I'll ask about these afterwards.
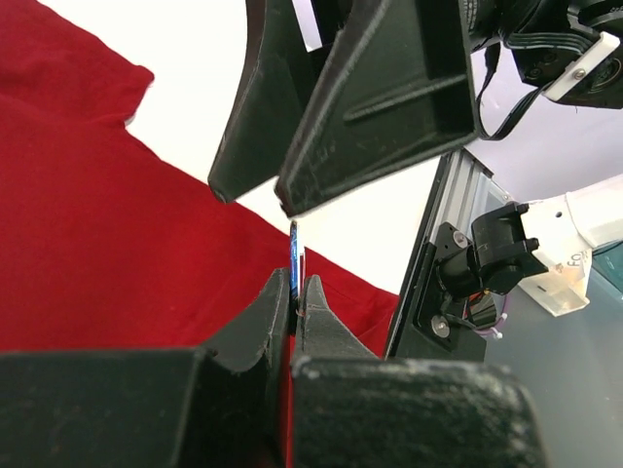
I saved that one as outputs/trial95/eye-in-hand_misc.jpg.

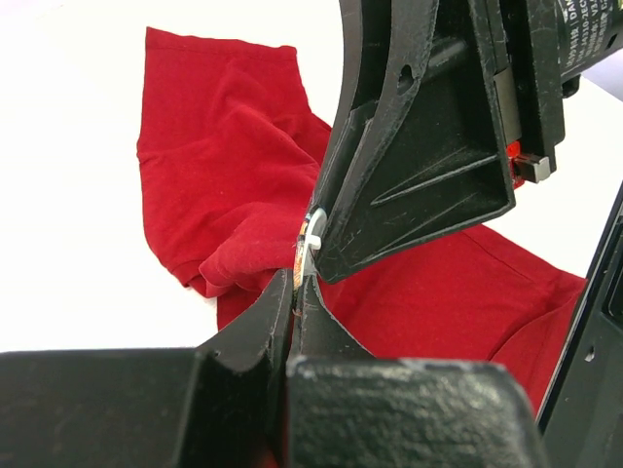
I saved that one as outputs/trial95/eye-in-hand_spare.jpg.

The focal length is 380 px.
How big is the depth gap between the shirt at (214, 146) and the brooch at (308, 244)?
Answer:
That's about 27.7 cm.
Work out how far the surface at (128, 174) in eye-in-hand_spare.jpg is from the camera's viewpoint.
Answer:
39.6 cm.
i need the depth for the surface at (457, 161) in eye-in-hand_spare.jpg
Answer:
It's about 14.1 cm away.
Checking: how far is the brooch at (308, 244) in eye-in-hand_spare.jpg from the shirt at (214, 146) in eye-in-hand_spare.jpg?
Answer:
roughly 31.4 cm
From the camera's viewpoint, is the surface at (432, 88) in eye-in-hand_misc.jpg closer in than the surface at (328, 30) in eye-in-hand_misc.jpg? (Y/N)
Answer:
Y
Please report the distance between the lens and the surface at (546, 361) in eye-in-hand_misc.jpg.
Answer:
Around 58.2 cm.
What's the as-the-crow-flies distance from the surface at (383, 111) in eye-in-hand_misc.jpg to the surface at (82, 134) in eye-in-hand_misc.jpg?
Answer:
Somewhere around 36.8 cm.
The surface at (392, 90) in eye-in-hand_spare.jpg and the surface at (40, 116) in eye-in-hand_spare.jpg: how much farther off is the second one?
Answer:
Depth difference is 27.7 cm.
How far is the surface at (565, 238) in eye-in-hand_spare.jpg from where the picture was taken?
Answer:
46.3 cm, roughly.
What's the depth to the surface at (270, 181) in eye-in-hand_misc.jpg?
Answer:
It's about 47.6 cm away.
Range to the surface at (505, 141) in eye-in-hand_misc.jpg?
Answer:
Maybe 69.3 cm.
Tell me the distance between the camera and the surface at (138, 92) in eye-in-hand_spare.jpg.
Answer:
It's 43.5 cm away.
